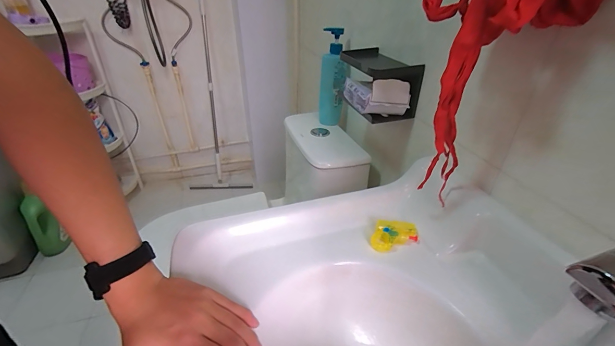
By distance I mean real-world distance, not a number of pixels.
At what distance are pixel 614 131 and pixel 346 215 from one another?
35.3 cm

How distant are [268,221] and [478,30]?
0.392 meters

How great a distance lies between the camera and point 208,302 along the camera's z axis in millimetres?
331

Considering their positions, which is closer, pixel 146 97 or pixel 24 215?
pixel 24 215

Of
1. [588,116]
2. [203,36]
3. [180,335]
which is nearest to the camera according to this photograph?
[180,335]

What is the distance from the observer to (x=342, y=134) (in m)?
0.884

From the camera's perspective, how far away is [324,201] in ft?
1.752

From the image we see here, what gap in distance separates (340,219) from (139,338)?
1.078 ft

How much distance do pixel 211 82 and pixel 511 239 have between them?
67.52 inches

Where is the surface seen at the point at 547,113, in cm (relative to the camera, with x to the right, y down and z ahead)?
(30.4, -7.6, 37.1)

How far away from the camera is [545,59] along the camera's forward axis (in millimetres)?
351

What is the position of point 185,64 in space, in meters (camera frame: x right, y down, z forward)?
(-0.714, -0.635, 1.719)

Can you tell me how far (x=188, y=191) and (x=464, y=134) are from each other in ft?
5.969

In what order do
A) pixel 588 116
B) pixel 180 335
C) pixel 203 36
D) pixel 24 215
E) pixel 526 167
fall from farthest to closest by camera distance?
pixel 203 36 → pixel 24 215 → pixel 526 167 → pixel 588 116 → pixel 180 335

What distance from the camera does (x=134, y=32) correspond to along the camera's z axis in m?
1.575

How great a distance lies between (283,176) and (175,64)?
3.086ft

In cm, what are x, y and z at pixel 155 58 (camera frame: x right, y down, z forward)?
(-86.2, -65.2, 166.3)

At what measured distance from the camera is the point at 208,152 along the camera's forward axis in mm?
1978

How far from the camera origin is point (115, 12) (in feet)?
4.767

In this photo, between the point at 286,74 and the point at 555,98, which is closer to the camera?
the point at 555,98

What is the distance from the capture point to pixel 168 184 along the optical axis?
81.78 inches

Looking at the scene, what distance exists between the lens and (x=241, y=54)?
68.07 inches
